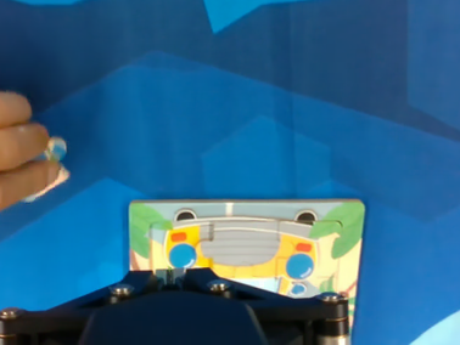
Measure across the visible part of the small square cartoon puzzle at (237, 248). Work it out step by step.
Actual size ≈ 14.9 cm
Edges: (131, 238), (360, 261)
Apparent size = √((360 - 131)² + (261 - 238)²) = 230 px
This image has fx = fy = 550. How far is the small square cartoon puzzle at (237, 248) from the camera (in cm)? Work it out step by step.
Depth = focal length × actual size / apparent size = 550 × 14.9 / 230 = 35.6 cm
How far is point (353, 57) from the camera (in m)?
0.32
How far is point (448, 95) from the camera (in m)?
0.33
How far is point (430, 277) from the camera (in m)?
0.37
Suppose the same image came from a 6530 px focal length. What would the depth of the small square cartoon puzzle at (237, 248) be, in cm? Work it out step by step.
Depth = focal length × actual size / apparent size = 6530 × 14.9 / 230 = 423.0 cm
